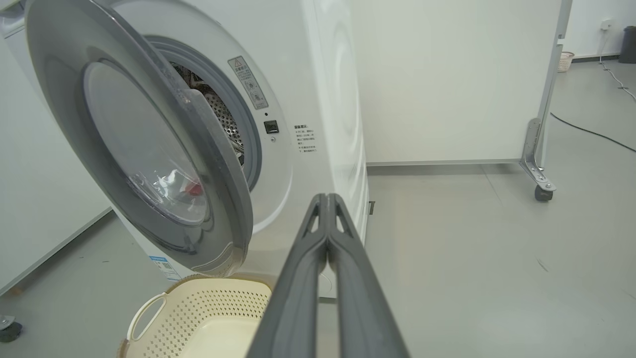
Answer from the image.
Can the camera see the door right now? yes
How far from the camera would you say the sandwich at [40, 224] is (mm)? I can't spot any sandwich.
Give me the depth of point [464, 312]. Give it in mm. 551 millimeters
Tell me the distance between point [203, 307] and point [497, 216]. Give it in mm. 900 millimeters
